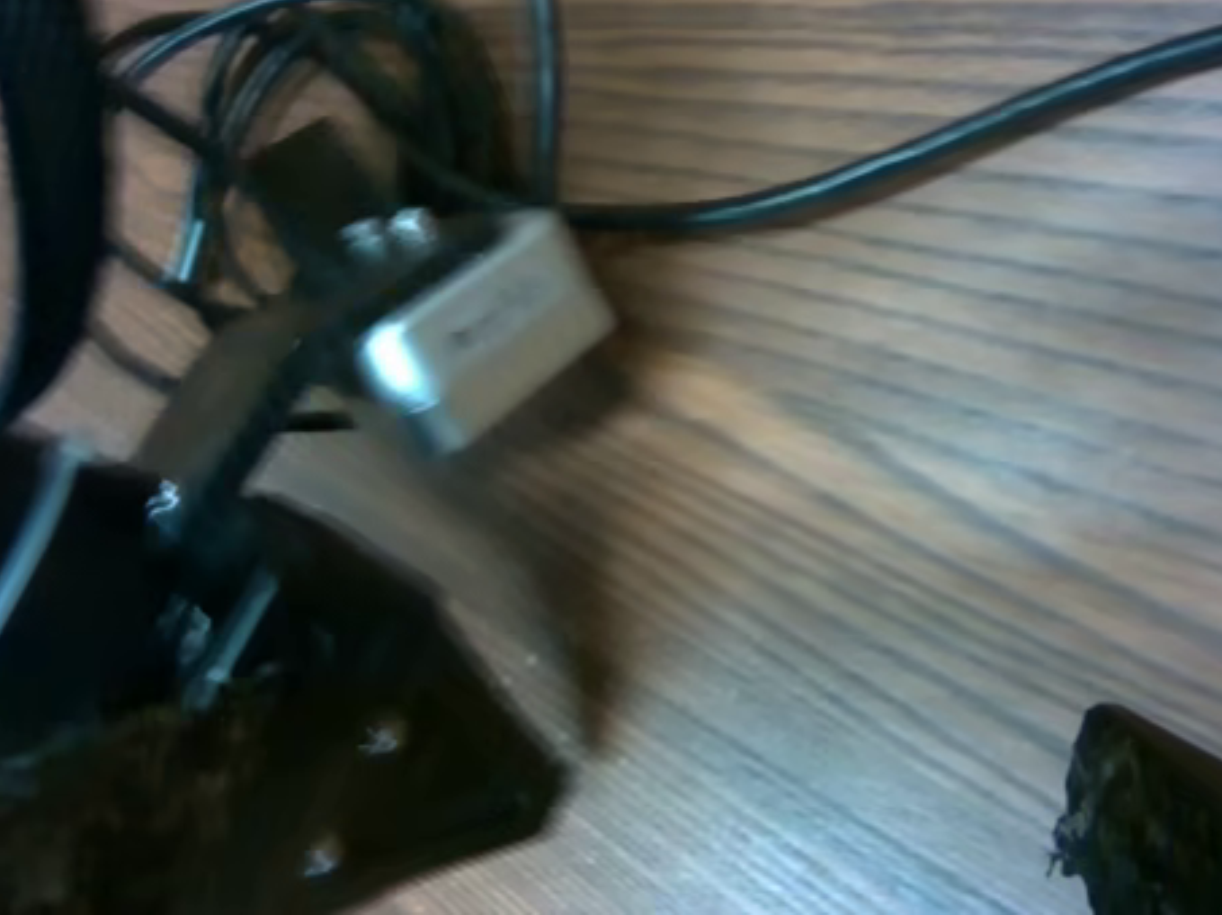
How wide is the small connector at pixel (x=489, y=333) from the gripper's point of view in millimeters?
25 mm.
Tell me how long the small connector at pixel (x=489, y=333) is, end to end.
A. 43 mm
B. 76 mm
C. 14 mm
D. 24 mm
A
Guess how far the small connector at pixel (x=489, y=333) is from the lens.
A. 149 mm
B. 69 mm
A
